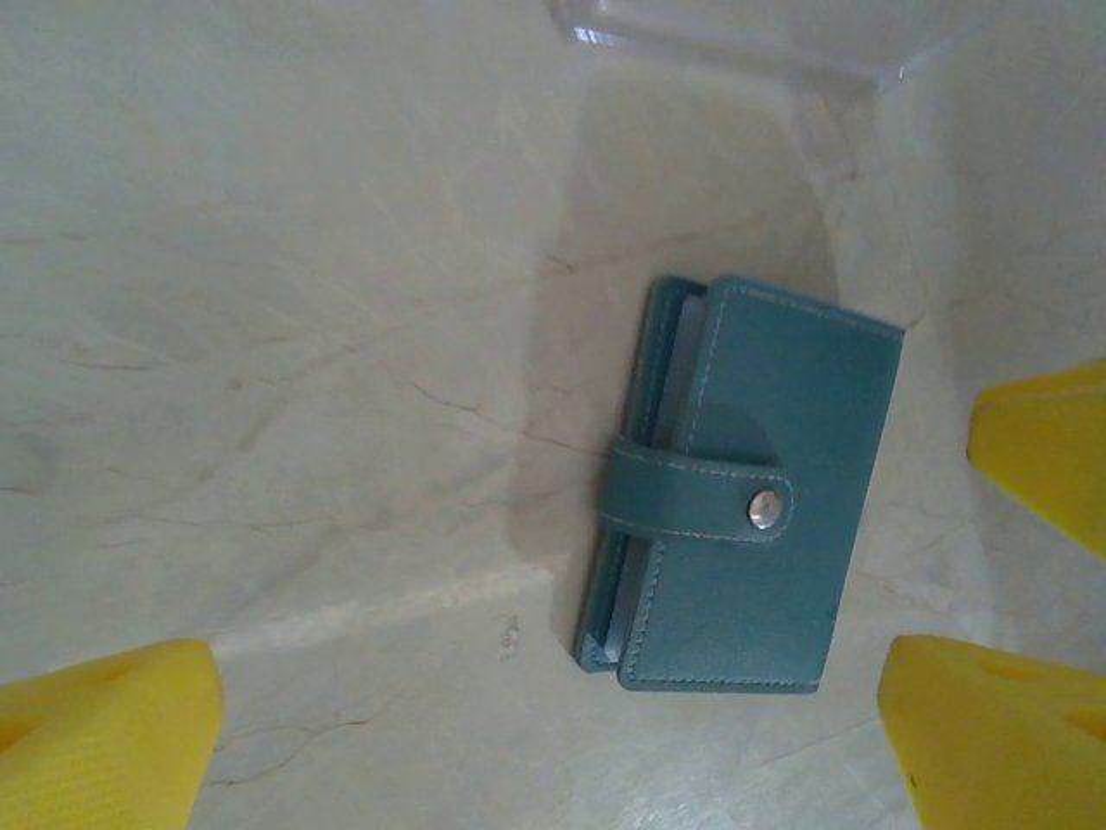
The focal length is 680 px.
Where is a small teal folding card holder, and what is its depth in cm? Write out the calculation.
Location: (743, 457)
Endpoints: (685, 689), (783, 291)
Apparent size = √((783 - 685)² + (689 - 291)²) = 410 px
Actual size ≈ 10.3 cm
Depth = focal length × actual size / apparent size = 680 × 10.3 / 410 = 17.1 cm
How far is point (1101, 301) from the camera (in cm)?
26.5
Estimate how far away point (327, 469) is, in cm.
14.1
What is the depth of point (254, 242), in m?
0.13
